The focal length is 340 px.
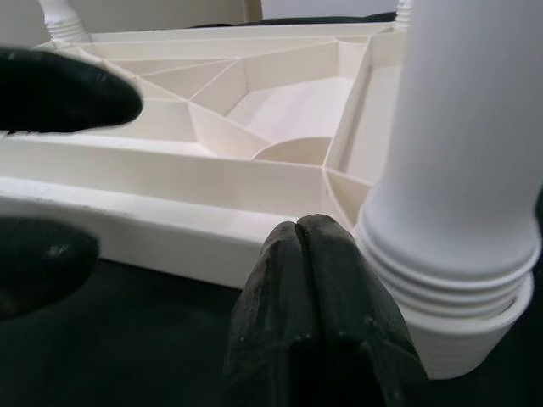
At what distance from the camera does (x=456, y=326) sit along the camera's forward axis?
9.5 cm

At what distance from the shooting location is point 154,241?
14.9 cm

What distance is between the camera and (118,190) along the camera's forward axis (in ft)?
0.64

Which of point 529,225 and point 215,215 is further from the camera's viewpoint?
point 215,215

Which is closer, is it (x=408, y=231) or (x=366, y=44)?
(x=408, y=231)

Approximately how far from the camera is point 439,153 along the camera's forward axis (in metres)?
0.07

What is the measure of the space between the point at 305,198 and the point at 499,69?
95 mm

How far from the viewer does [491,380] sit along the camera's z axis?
11.5 cm

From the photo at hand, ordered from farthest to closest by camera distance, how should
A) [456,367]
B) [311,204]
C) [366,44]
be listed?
1. [366,44]
2. [311,204]
3. [456,367]

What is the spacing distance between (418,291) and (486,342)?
31 mm

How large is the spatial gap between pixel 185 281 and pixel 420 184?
0.12m

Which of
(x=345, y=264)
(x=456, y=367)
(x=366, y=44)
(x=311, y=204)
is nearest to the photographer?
(x=345, y=264)

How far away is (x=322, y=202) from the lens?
0.484 ft

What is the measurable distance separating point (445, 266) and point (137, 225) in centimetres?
11.7

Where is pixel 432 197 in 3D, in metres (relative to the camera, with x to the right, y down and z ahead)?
(0.039, 0.000, 0.082)

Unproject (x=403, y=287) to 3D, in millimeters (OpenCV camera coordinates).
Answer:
(36, 24, 93)

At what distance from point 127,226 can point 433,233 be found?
12.0cm

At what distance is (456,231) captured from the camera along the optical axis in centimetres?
8.4

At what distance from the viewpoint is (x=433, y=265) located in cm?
8.7

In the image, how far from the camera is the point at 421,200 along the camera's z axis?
0.08 m

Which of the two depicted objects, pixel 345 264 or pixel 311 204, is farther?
pixel 311 204

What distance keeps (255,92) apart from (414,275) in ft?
0.84

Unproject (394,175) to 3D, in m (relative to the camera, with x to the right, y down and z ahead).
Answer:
(0.032, -0.006, 0.087)
